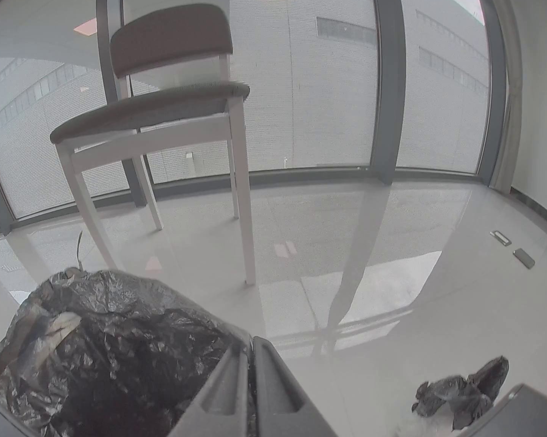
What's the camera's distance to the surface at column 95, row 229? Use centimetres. 31.1 cm or so.
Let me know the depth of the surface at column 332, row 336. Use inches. Looks like 14.3 in.
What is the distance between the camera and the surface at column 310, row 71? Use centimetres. That's 95.1 cm.
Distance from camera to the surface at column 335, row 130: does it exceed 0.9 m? yes
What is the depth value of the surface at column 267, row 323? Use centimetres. Estimated at 39.2 cm.
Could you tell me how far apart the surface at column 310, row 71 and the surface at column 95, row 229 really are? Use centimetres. Best guess: 120.1 cm.
